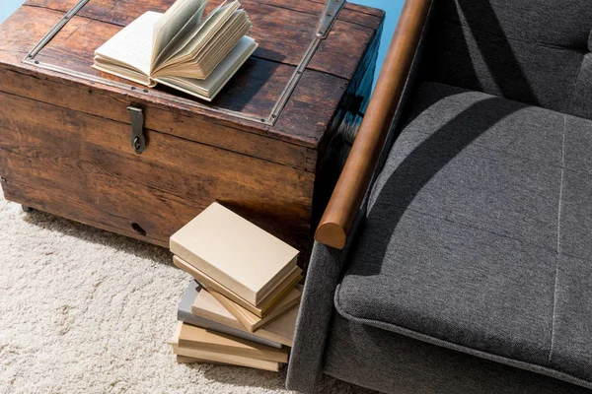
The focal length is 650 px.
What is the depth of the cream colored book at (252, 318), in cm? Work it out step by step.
Endpoints: (208, 293), (300, 291)
True size ~ 19.3 cm
Size in the image = sqrt((300 - 208)**2 + (293 - 291)**2) = 92 px
Distance = focal length * true size / size in the image = 650 * 19.3 / 92 = 136.4 cm
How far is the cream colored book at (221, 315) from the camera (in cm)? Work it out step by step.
Endpoints: (191, 307), (295, 327)
True size ~ 22.3 cm
Size in the image = sqrt((295 - 191)**2 + (327 - 307)**2) = 106 px
Distance = focal length * true size / size in the image = 650 * 22.3 / 106 = 136.7 cm
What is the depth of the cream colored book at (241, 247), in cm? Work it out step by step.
Endpoints: (188, 222), (281, 282)
True size ~ 23.1 cm
Size in the image = sqrt((281 - 188)**2 + (282 - 222)**2) = 111 px
Distance = focal length * true size / size in the image = 650 * 23.1 / 111 = 135.3 cm
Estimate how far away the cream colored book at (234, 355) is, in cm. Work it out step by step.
Endpoints: (172, 338), (280, 367)
True size ~ 24.5 cm
Size in the image = sqrt((280 - 172)**2 + (367 - 338)**2) = 112 px
Distance = focal length * true size / size in the image = 650 * 24.5 / 112 = 142.2 cm
